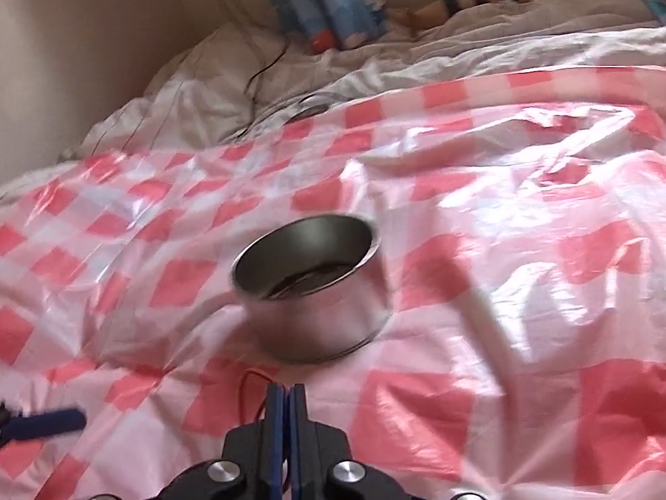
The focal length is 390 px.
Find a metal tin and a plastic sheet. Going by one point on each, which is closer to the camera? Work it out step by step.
Metal tin: pixel (320, 262), depth ≈ 27.8 cm
Plastic sheet: pixel (578, 355), depth ≈ 13.6 cm
Comparison: 13.6 < 27.8
Closer: plastic sheet
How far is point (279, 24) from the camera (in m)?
0.780
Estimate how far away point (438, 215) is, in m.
0.269
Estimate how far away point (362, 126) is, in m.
0.446
